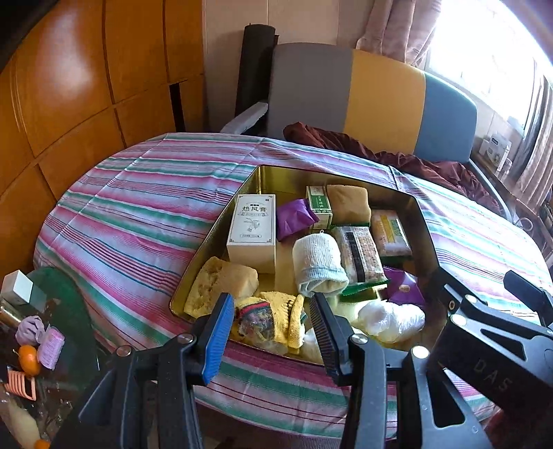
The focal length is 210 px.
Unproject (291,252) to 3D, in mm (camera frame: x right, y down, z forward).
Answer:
(26, 15, 281)

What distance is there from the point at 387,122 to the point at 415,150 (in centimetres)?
20.5

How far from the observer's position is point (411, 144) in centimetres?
79.0

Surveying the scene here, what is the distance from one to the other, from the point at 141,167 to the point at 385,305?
0.59 m

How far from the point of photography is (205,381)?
0.204 feet

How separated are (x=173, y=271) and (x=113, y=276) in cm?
10.2

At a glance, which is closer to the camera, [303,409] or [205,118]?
[303,409]

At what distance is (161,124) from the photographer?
2.766ft

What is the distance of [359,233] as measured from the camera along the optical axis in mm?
271

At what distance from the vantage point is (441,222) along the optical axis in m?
0.33

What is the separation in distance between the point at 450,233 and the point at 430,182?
212 mm

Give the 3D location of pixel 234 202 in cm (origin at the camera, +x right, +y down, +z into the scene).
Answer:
(-5.0, -5.2, 27.9)

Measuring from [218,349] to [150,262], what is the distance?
0.782 ft

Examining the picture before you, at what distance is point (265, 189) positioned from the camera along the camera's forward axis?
14.55 inches

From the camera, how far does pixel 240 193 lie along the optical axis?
0.962 ft

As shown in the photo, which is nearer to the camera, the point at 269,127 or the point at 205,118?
the point at 269,127

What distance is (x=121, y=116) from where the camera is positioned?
57.8cm

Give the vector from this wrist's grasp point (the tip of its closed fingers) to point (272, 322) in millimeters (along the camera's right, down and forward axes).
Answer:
(1, 31, 32)

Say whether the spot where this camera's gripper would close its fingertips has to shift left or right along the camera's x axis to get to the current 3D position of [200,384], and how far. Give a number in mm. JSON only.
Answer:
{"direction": "left", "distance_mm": 26}

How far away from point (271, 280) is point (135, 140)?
901mm

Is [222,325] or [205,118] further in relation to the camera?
[205,118]

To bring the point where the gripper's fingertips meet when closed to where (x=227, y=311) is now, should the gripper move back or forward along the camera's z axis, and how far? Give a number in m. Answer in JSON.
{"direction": "back", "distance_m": 0.027}

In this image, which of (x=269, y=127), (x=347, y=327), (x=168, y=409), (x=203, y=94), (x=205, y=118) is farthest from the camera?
(x=205, y=118)

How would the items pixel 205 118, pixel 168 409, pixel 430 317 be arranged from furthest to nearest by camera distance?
pixel 205 118 → pixel 430 317 → pixel 168 409

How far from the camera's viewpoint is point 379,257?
0.24 metres

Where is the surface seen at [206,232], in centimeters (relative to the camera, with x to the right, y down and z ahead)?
(-9.8, -1.2, 30.7)

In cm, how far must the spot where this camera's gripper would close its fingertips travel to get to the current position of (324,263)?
9.5
